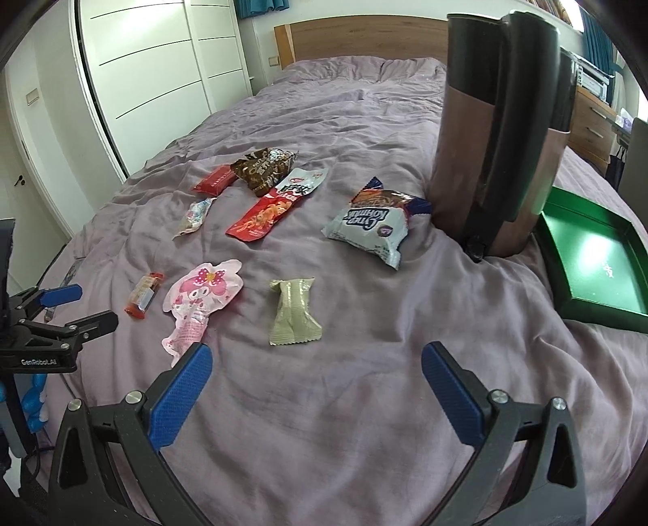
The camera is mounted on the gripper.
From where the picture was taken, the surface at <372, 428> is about 12.3cm away.
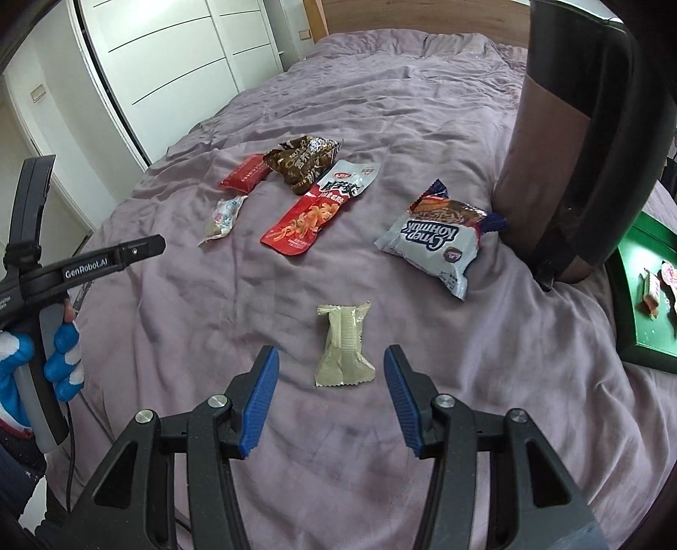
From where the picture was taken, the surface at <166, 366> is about 19.6cm away.
